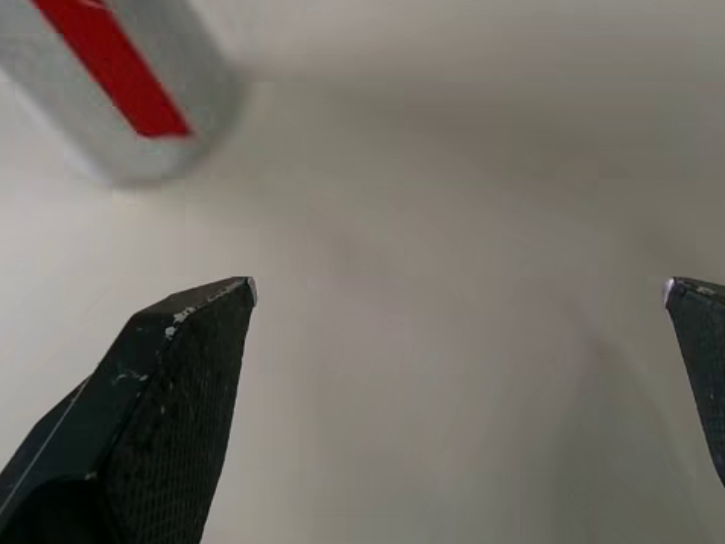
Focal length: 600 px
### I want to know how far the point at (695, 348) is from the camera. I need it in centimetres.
8.8

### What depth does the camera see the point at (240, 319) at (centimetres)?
9.8

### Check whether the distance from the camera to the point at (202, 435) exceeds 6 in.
Nope.

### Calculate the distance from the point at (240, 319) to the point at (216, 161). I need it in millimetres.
80

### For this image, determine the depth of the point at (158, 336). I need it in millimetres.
71

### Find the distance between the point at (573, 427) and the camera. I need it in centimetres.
10.4

